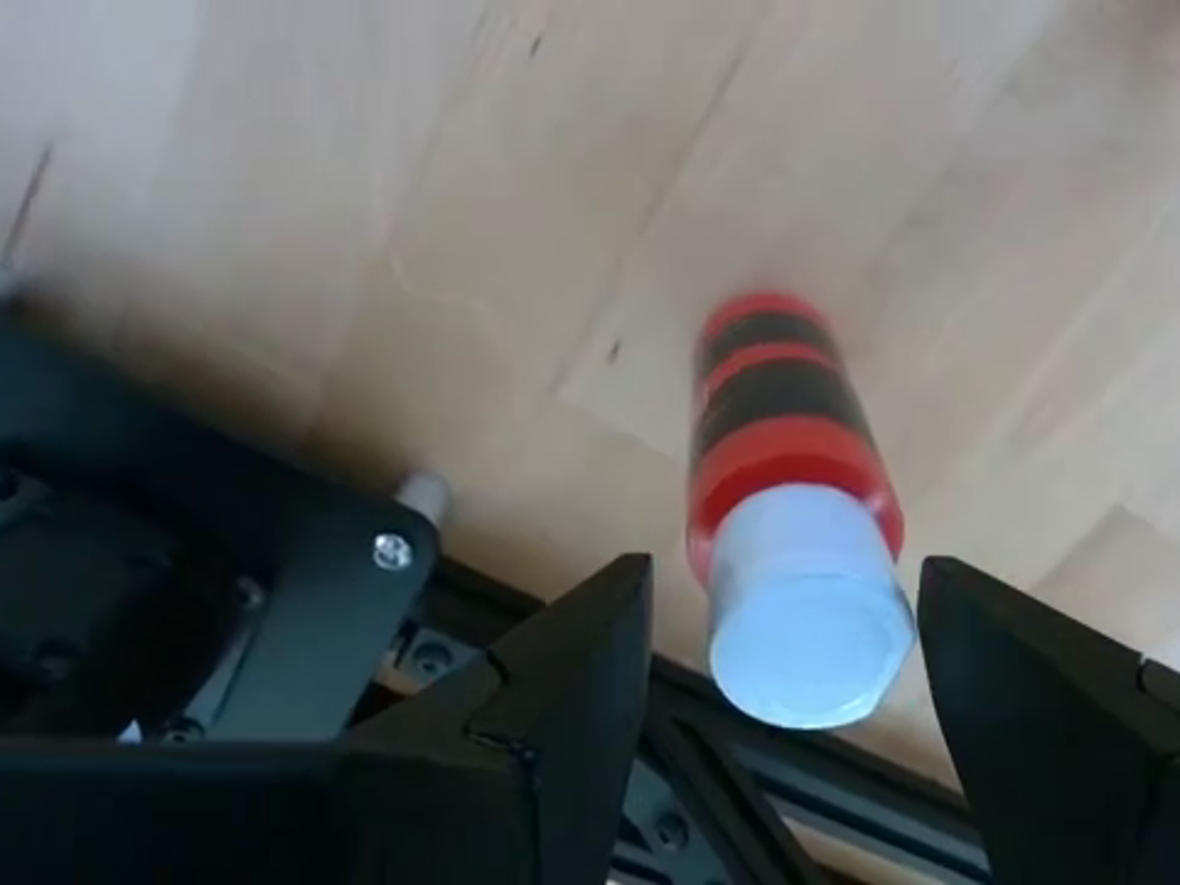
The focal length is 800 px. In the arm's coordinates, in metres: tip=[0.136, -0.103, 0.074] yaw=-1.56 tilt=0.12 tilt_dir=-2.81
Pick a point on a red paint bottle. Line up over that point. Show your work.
Red paint bottle: at (782, 431)
Where the gripper would land: (784, 589)
Gap right in the picture ≈ 0.001 m
Gap up in the picture ≈ 0.015 m
Picture right, in the arm's axes = (cos(yaw), sin(yaw)) = (cos(-1.56), sin(-1.56)) = (0.011, -1.000)
Picture up, in the arm's axes = (-sin(yaw), cos(yaw)) = (1.000, 0.011)
Move = gap right * picture right + gap up * picture up = 0.001 * (0.011, -1.000) + 0.015 * (1.000, 0.011) = (0.015, -0.001) m
Target = tip + move = (0.136, -0.103) + (0.015, -0.001) = (0.151, -0.104) m
Distance to move = sqrt(0.015^2 + (-0.001)^2) = 0.015 m
Lined up to begin with (within 0.02 m)? 0.015 < 0.02, so yes
